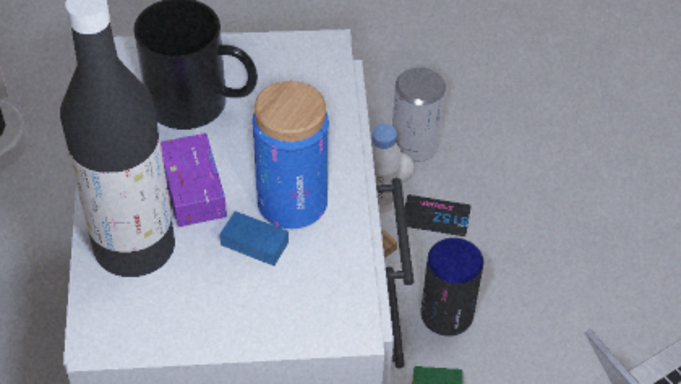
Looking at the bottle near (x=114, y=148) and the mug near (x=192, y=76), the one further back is the mug.
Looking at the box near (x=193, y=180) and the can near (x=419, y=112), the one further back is the can.
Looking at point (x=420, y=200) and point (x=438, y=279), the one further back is point (x=420, y=200).
